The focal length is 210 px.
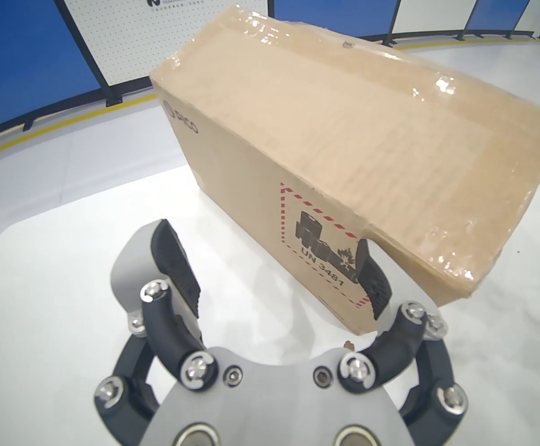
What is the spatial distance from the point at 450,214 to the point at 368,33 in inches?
127.19

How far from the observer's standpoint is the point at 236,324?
23.4cm

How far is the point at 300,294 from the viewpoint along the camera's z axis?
0.814 ft

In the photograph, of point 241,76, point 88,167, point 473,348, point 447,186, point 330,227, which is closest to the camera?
point 447,186

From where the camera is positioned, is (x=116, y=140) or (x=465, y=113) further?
(x=116, y=140)

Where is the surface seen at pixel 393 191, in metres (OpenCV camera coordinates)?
(0.060, -0.015, 0.101)

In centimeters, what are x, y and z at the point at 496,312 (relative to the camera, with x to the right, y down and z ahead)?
(27.0, 10.7, 22.1)

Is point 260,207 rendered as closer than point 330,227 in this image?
No

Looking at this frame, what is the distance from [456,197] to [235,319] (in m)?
0.225

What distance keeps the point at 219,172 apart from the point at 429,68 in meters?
0.183

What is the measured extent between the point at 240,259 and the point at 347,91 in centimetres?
21.2

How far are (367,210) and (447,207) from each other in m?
0.036

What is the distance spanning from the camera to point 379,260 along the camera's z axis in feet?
0.300

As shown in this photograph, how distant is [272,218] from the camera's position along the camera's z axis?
7.43 inches

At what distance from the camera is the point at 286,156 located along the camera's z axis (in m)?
0.123

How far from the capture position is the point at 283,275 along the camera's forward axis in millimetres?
261

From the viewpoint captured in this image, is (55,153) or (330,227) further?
(55,153)

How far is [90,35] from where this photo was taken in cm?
144.0

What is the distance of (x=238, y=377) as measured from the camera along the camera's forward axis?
0.187 ft

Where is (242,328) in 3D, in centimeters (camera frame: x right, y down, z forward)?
(-3.0, 11.6, 23.1)

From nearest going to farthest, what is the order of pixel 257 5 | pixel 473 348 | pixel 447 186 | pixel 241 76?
pixel 447 186
pixel 241 76
pixel 473 348
pixel 257 5

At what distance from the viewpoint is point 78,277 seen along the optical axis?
272 millimetres
